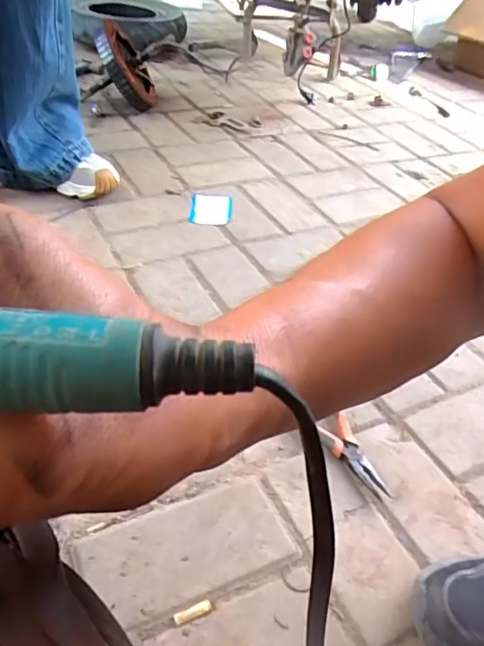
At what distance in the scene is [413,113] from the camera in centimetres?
147.3

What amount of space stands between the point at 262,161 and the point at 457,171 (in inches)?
17.77

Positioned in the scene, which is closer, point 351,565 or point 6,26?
point 351,565

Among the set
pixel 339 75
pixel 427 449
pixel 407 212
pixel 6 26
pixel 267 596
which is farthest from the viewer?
pixel 339 75

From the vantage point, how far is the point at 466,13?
5.023 feet

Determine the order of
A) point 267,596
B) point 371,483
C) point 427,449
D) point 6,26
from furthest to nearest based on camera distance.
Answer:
1. point 6,26
2. point 427,449
3. point 371,483
4. point 267,596

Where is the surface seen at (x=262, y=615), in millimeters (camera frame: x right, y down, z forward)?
(17, 253, 439)

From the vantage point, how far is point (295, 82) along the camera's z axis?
1.455 m

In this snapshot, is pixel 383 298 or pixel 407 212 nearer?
pixel 383 298

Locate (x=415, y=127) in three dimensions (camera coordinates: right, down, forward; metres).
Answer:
(0.452, -0.510, 1.403)

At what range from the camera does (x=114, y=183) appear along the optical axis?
3.013 ft

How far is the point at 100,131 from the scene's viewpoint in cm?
117.3

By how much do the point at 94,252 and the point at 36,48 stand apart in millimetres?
304

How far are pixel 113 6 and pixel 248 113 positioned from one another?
66.9 centimetres

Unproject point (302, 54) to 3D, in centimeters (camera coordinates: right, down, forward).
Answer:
(14.4, -64.9, 129.1)

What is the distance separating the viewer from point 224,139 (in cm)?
121.7

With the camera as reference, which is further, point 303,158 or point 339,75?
point 339,75

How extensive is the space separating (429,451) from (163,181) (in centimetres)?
70.8

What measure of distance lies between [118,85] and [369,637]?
1.206 metres

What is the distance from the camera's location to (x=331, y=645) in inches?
16.98

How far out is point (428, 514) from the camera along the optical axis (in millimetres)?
535

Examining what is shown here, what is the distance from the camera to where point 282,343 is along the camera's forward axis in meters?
0.173

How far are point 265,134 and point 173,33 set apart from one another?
591 mm
